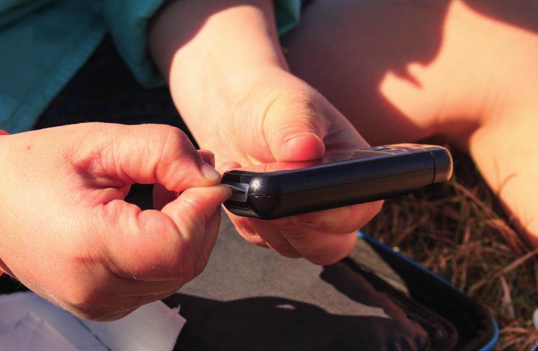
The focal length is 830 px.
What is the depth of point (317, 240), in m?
0.392
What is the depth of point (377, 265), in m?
0.470
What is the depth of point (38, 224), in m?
0.315
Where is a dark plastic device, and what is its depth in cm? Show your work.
Location: (335, 180)
Edges: (225, 202), (450, 162)
Size in the image = √((450 − 225)² + (202 − 162)²) = 229 px
True size ≈ 9.2 cm
Depth = focal length × true size ÷ size in the image = 830 × 9.2 ÷ 229 = 33.3 cm
